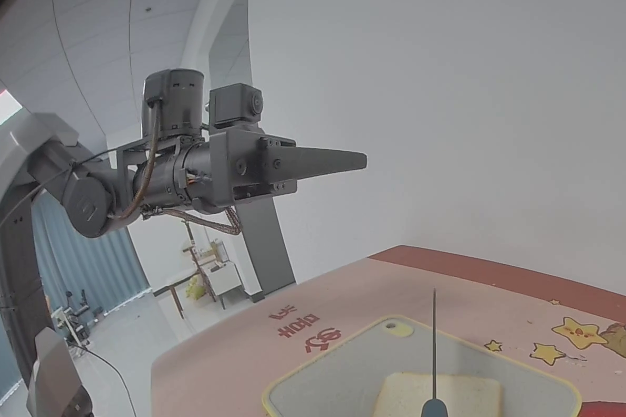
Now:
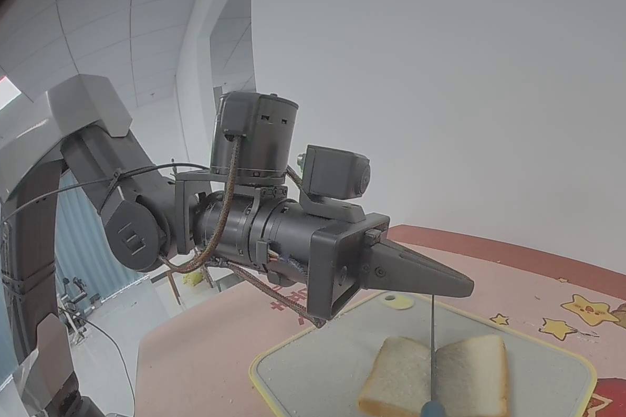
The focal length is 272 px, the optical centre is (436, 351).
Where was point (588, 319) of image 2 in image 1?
[578, 342]
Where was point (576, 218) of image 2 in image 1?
[567, 240]
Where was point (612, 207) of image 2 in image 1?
[602, 229]
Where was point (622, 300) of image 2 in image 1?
[611, 321]
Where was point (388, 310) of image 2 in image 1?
[389, 338]
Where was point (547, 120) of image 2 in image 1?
[538, 145]
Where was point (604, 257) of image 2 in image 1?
[595, 276]
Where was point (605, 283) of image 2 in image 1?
[596, 303]
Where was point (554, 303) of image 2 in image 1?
[545, 327]
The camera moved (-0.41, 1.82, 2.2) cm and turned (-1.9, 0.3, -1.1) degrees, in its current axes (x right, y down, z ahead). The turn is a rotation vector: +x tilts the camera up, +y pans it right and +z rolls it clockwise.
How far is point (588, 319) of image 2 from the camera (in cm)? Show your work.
Same point in image 1: (578, 342)
Lens distortion: too large to triangulate
Depth by eye ≈ 27.5 cm
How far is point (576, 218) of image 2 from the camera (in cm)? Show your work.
Same point in image 1: (567, 240)
Lens distortion: too large to triangulate
Depth by eye ≈ 38.0 cm
